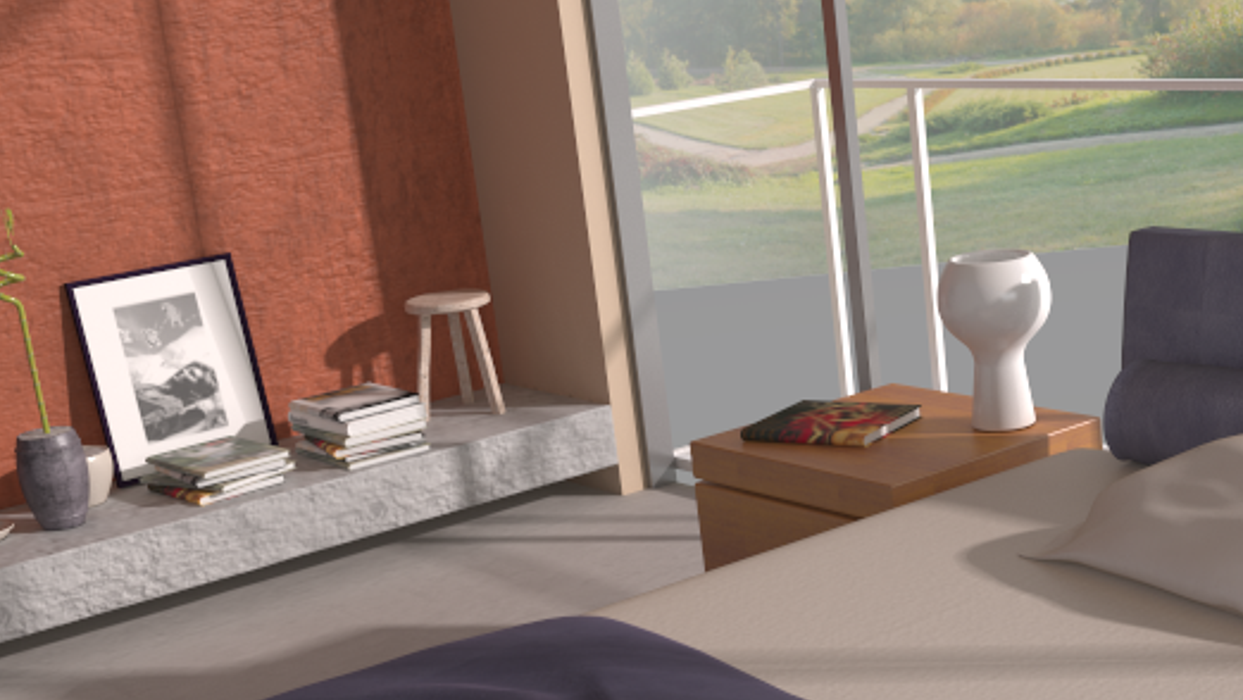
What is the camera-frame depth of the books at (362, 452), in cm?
577.5
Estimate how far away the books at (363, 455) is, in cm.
577.6
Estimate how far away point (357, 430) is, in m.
5.75
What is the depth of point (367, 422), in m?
5.73
